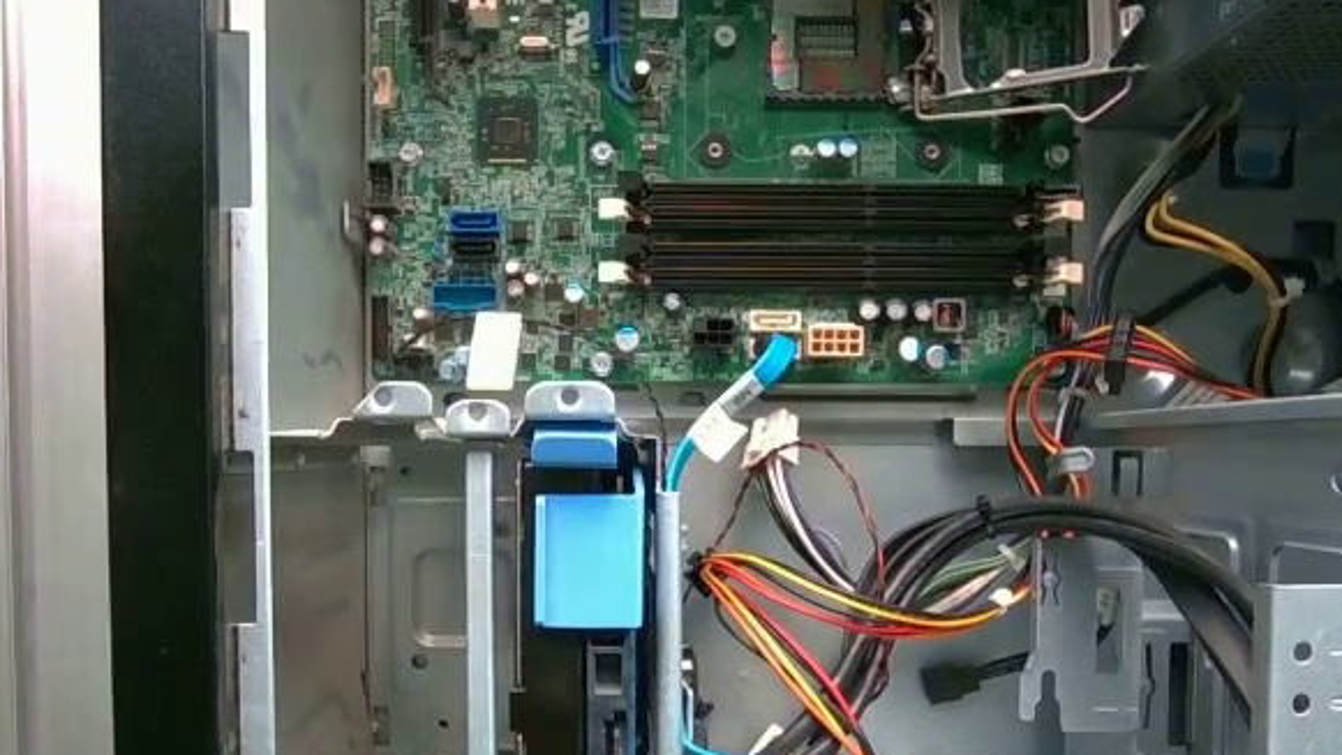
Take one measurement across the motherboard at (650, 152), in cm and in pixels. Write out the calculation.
Actual span ≈ 24.2 cm
Edge pixels: (368, 152), (1075, 152)
Apparent span = 1075 - 368 = 707 px
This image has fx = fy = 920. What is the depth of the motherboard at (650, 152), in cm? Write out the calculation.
Depth = focal length * actual span / apparent span = 920 * 24.2 / 707 = 31.5 cm
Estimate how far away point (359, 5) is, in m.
0.307
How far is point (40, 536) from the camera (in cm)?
33.5
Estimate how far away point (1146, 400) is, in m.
0.287
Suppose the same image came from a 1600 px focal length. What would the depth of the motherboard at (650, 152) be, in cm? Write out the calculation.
Depth = focal length * actual span / apparent span = 1600 * 24.2 / 707 = 54.8 cm
